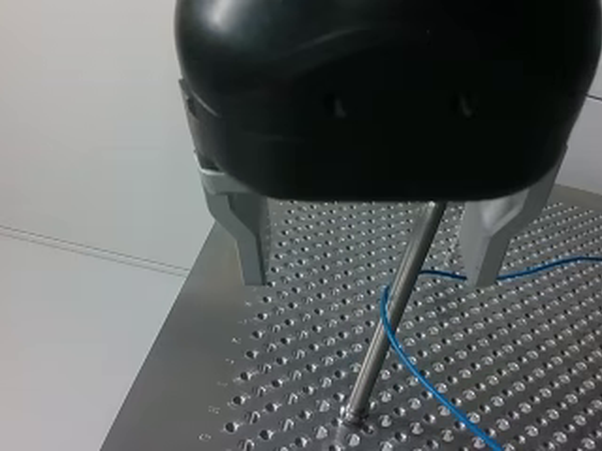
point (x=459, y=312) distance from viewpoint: 0.464 metres
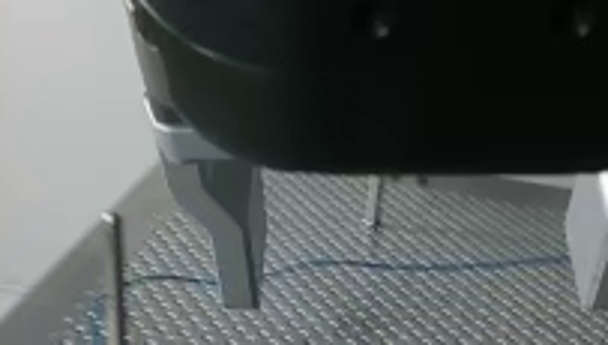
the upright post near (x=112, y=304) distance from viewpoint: 0.611 metres
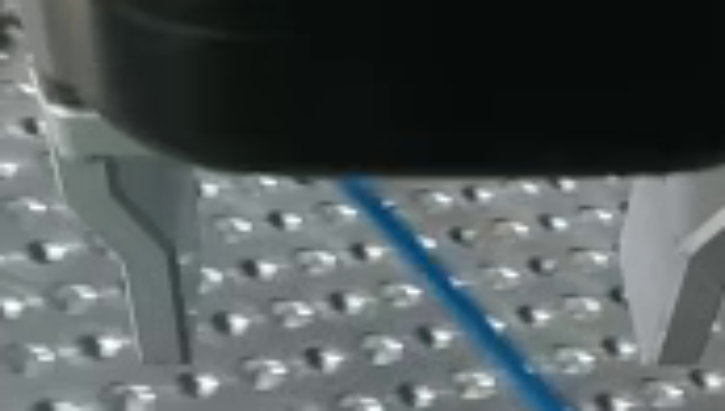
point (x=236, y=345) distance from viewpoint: 0.250 metres
